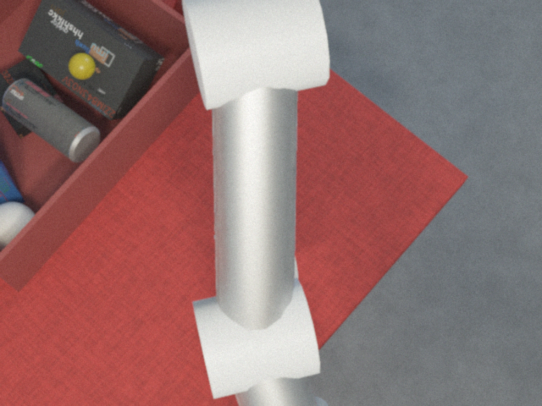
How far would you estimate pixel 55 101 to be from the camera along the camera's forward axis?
1166mm

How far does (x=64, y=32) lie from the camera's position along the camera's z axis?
3.926 feet

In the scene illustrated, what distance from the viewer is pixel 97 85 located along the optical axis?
1.193 metres

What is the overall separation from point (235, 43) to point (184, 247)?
674 millimetres

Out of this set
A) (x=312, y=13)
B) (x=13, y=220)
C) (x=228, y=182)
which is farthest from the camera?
(x=13, y=220)

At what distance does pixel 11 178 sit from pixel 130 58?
23.3 cm

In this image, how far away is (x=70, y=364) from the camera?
44.77 inches

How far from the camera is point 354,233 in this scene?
1204 millimetres

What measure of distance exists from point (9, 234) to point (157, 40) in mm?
355

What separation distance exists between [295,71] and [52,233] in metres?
0.659

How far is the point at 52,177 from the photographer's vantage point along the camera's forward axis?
1.218m

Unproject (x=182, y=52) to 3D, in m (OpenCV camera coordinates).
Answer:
(-0.124, -0.212, 1.254)

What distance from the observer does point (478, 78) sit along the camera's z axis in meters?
2.037

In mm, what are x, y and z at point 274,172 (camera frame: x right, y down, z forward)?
(3, -20, 590)

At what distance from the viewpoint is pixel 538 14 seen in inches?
82.53

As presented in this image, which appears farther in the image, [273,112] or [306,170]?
[306,170]

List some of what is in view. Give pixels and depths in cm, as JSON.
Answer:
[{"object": "ball", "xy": [81, 66], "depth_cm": 116.1}]

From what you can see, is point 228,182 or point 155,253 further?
point 155,253
